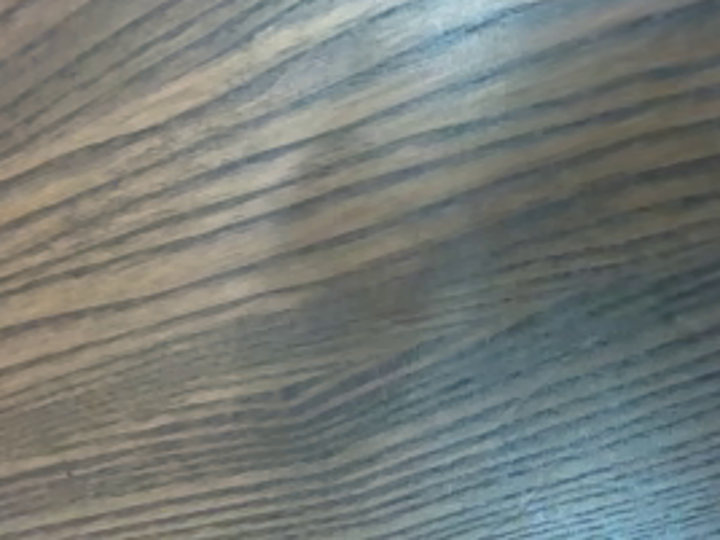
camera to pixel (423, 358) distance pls 7.5 inches
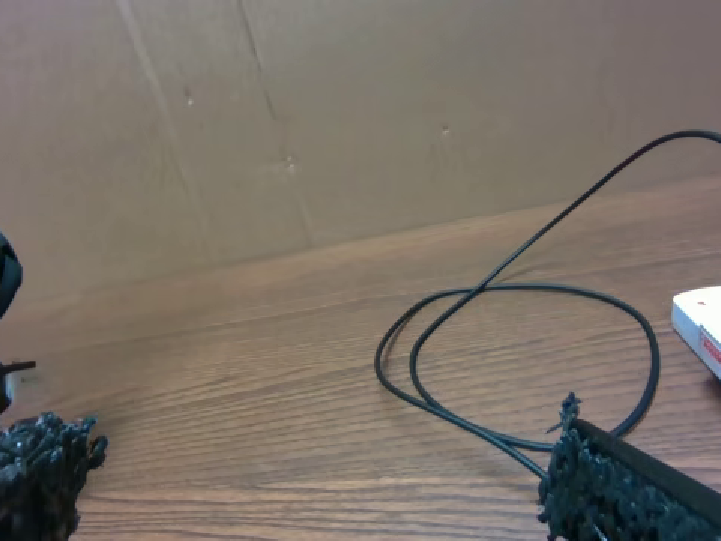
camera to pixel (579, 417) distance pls 12.4 inches
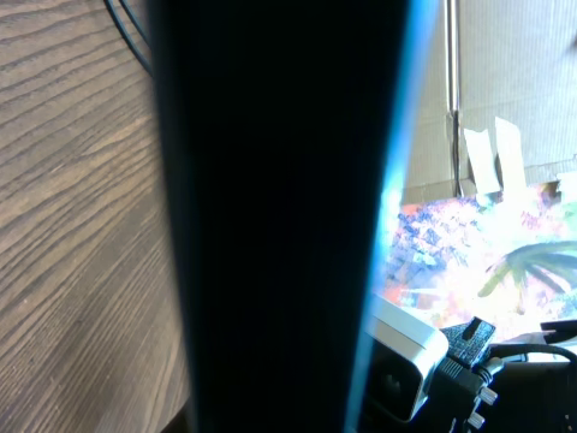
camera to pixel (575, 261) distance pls 42.0 inches
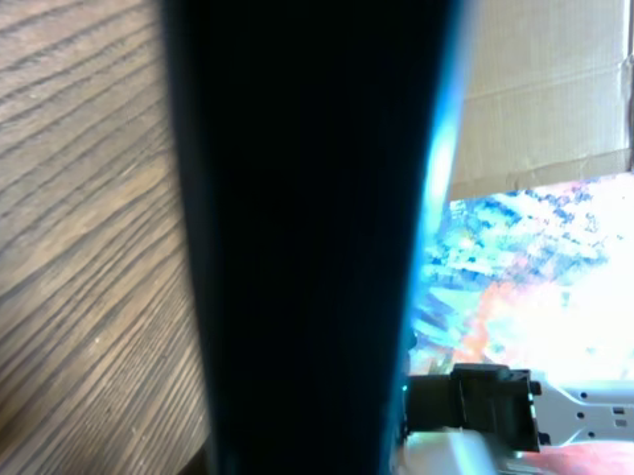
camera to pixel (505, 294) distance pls 42.6 inches
